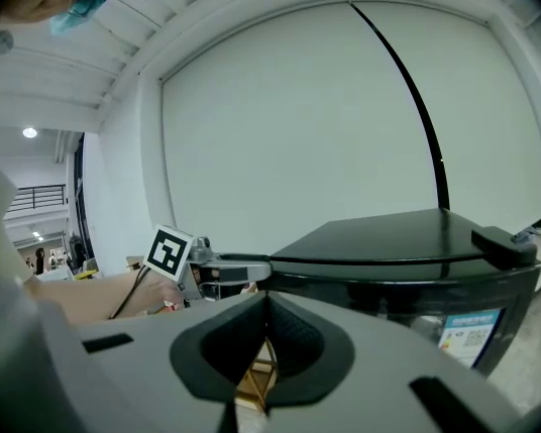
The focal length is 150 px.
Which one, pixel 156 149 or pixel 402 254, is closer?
pixel 402 254

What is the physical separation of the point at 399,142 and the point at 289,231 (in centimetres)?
77.2

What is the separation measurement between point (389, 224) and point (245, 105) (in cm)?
96.4

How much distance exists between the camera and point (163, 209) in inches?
39.82

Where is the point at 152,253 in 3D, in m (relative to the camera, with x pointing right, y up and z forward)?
(-0.171, -0.054, 0.186)

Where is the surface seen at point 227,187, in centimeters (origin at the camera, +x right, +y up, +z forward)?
(-26.5, 18.2, 91.3)

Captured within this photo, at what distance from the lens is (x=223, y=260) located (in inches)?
9.26

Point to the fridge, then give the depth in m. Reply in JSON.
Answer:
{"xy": [406, 247], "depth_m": 0.184}

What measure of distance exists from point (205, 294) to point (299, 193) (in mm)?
681

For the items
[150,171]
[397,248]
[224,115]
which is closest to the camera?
[397,248]

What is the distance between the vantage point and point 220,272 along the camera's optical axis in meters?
0.214

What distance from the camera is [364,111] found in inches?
25.26

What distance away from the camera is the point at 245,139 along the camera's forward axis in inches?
33.10

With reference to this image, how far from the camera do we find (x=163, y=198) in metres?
1.022

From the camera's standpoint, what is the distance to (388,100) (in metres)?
0.589

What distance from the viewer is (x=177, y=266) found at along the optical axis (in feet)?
0.609

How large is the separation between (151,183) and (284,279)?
1.208m

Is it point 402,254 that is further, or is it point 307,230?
point 307,230
